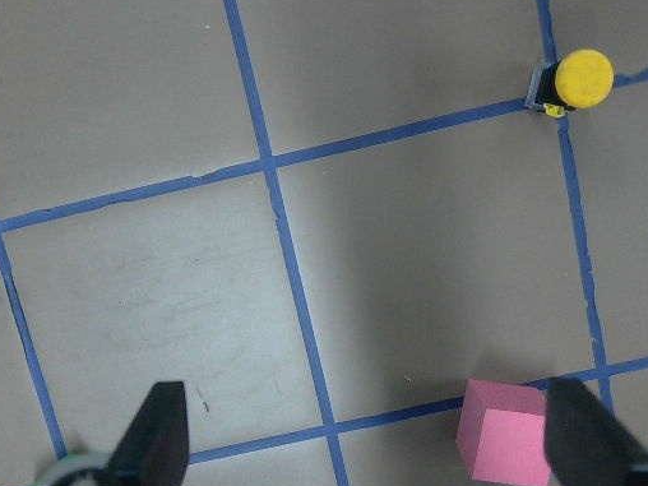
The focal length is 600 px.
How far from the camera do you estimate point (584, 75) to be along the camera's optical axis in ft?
1.31

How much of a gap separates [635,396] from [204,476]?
383mm

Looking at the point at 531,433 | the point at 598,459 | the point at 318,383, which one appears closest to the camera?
the point at 598,459

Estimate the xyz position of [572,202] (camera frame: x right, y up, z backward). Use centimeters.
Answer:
(20.3, 3.3, -48.9)

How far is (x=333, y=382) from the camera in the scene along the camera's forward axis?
51.5 centimetres

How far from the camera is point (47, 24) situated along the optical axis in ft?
1.55

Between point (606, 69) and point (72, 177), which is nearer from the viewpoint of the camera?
point (606, 69)

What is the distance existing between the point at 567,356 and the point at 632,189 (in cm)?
14.9

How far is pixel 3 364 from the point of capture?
517 millimetres

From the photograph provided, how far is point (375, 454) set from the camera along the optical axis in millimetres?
524

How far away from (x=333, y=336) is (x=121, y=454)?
0.40m

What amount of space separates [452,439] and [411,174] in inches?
9.21

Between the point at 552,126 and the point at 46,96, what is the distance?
409mm

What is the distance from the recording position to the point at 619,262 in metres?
0.50

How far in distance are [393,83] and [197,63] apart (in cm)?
15.8

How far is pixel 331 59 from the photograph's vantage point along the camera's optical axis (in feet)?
1.56

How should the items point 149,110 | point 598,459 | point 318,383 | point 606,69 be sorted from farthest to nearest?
point 318,383 → point 149,110 → point 606,69 → point 598,459

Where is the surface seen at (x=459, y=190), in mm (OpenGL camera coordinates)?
(111, 43, -489)

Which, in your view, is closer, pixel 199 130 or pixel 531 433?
pixel 531 433

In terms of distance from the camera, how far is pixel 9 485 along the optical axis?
534 millimetres

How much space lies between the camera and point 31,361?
1.693ft

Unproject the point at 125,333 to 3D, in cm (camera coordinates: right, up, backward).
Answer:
(-17.0, -7.8, -51.1)

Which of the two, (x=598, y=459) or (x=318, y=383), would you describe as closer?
(x=598, y=459)
